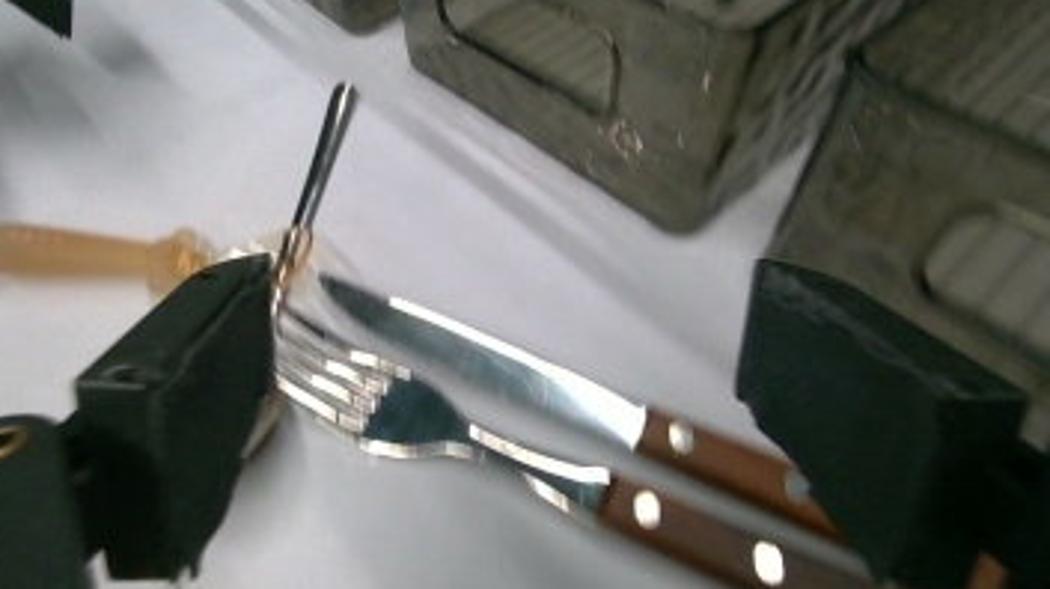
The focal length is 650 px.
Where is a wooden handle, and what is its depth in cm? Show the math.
Location: (724, 462)
Edges: (734, 493), (754, 450)
Size in pixels = sqrt((754 - 734)^2 + (493 - 450)^2) = 47 px
Physical size: about 1.1 cm
Depth = focal length * physical size / size in pixels = 650 * 1.1 / 47 = 15.2 cm
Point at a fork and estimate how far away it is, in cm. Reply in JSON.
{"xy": [388, 412], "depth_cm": 18.0}
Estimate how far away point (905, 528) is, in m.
0.066
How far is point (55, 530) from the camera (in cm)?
5.0
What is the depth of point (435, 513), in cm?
16.3
